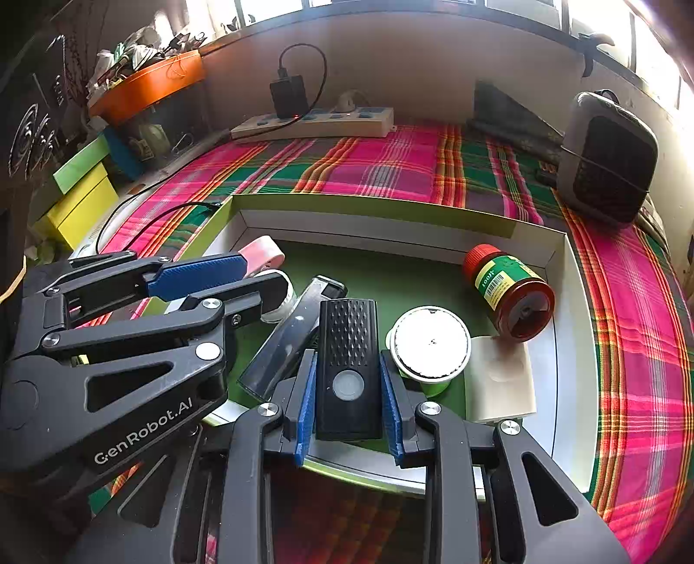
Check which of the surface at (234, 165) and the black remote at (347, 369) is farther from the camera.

surface at (234, 165)

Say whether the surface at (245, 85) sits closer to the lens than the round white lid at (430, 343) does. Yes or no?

no

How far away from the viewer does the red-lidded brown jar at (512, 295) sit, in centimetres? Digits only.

9.2

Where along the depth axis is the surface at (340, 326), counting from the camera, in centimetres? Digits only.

11.6

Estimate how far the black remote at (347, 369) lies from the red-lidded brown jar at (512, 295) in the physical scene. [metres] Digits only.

0.074

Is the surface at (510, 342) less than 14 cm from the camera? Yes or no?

yes

